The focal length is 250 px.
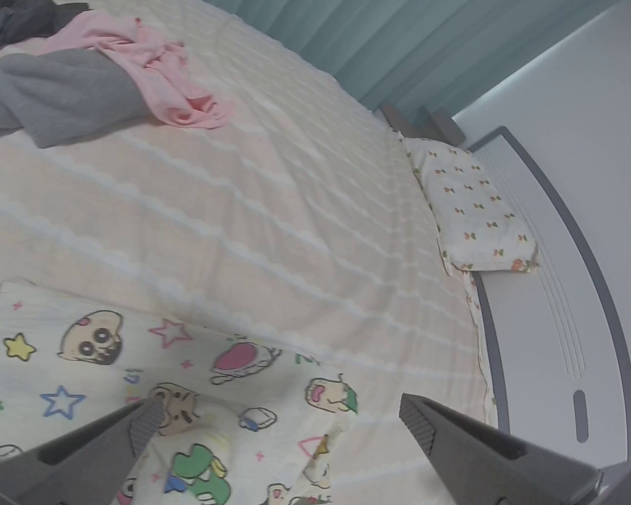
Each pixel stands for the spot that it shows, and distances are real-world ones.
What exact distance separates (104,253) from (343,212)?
0.380 m

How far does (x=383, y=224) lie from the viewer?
0.558 meters

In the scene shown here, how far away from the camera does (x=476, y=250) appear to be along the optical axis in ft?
2.510

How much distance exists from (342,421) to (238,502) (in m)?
0.097

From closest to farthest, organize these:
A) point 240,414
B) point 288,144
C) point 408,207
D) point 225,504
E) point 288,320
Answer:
point 225,504 → point 240,414 → point 288,320 → point 288,144 → point 408,207

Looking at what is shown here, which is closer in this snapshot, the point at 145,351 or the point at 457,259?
the point at 145,351

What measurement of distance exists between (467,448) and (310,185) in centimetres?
42.1

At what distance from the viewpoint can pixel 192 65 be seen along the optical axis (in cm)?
38.5

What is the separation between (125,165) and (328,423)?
0.325 m

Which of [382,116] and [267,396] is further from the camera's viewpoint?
[382,116]

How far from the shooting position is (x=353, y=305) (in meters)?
0.365

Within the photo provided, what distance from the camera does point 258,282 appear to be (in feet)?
0.899

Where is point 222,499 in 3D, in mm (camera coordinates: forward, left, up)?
(112, 56, -163)

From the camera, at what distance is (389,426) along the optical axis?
307 mm

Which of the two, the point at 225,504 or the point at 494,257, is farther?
the point at 494,257

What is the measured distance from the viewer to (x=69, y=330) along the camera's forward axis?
109 mm

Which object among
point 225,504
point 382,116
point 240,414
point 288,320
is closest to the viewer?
point 225,504

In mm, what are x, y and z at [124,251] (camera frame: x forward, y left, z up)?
(189, 171, 4)

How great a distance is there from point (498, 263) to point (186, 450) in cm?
97.5

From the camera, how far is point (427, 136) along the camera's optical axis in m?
1.371

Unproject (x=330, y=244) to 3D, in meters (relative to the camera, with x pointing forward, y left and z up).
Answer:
(0.395, -0.023, 0.013)

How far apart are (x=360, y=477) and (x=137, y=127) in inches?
20.73

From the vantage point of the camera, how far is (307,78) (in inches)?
30.06
